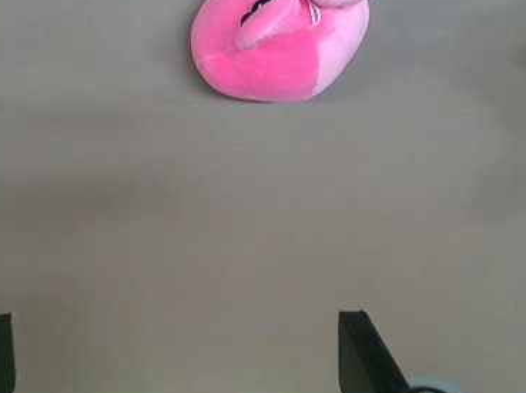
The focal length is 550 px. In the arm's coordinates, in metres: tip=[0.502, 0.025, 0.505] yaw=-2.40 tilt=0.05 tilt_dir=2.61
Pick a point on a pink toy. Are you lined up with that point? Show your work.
Pink toy: pixel (281, 29)
Where the gripper would land: (192, 100)
Offset right in the picture ≈ 0.081 m
Offset up in the picture ≈ 0.084 m
Picture right, in the arm's axes = (cos(yaw), sin(yaw)) = (cos(-2.40), sin(-2.40)) = (-0.737, -0.675)
Picture up, in the arm's axes = (-sin(yaw), cos(yaw)) = (0.675, -0.737)
Move = offset right * picture right + offset up * picture up = 0.081 * (-0.737, -0.675) + 0.084 * (0.675, -0.737) = (-0.003, -0.117) m
Goal = tip + move = (0.502, 0.025) + (-0.003, -0.117) = (0.499, -0.092) m
Distance to move = sqrt((-0.003)^2 + (-0.117)^2) = 0.117 m
Lined up (within 0.02 m)? 0.117 >= 0.02, so no
